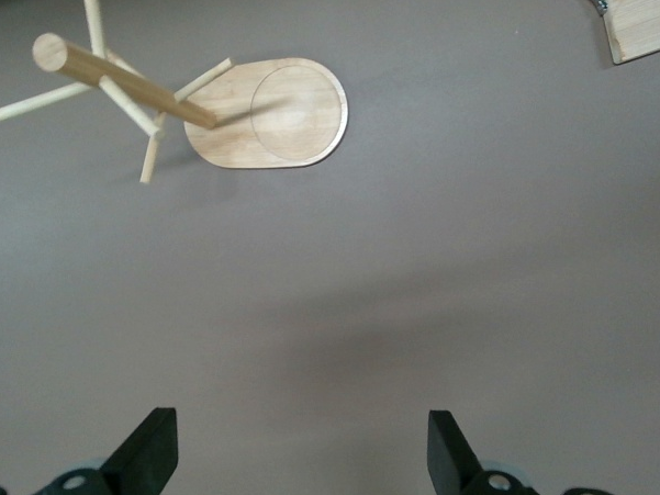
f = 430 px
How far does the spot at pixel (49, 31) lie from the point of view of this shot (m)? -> 0.577 m
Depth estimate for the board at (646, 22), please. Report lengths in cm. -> 49.0 cm
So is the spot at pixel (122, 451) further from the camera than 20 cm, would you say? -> No
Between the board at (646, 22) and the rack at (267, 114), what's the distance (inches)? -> 18.0 in
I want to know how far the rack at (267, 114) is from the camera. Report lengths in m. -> 0.555 m
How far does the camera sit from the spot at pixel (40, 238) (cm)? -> 61.6 cm
